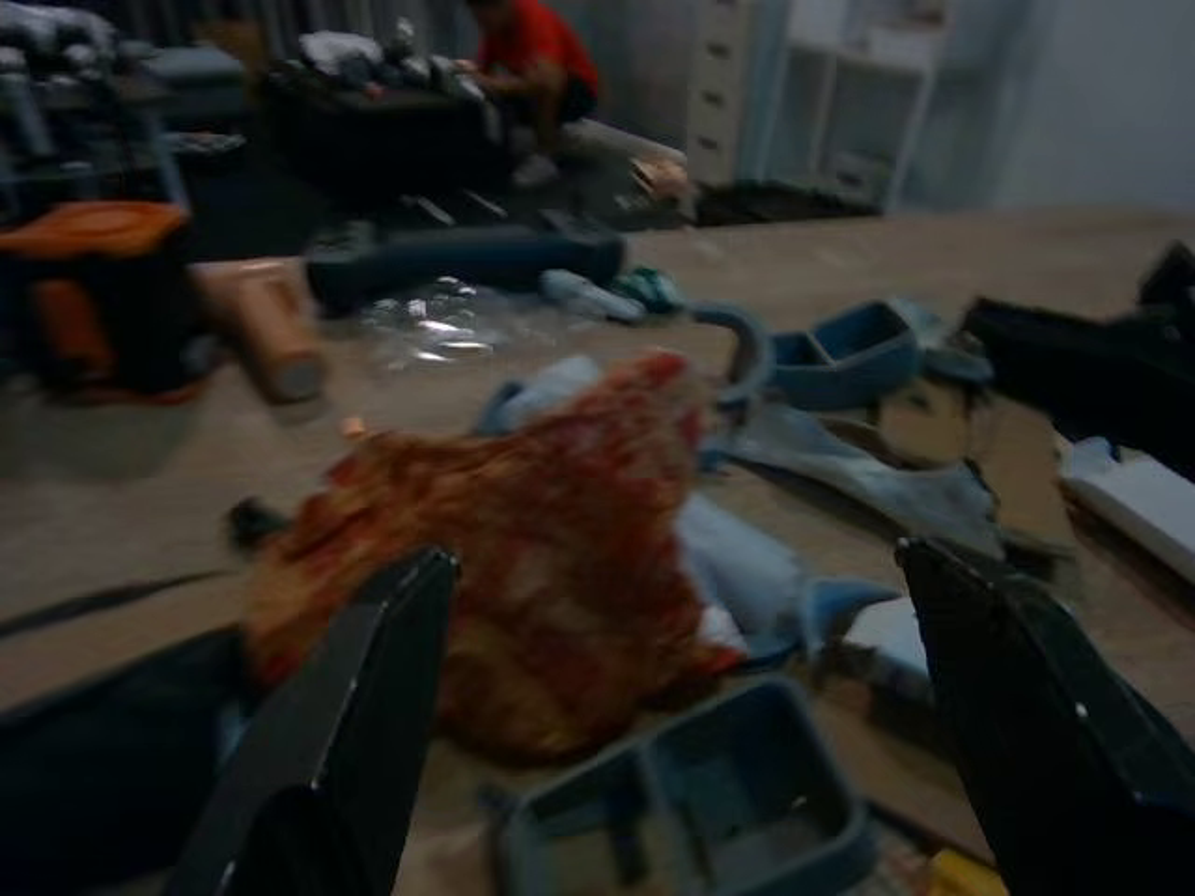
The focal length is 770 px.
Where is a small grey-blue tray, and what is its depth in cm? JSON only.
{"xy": [691, 803], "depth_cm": 19.8}
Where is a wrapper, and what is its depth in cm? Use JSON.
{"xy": [521, 542], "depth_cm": 21.5}
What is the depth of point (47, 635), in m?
0.22
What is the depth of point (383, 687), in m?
0.08
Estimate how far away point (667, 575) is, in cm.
20.7
